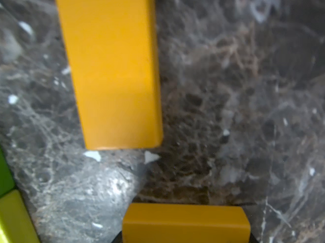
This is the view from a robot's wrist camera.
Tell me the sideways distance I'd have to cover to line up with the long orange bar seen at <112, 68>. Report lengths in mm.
25mm left.
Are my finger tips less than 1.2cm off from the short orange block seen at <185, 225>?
No.
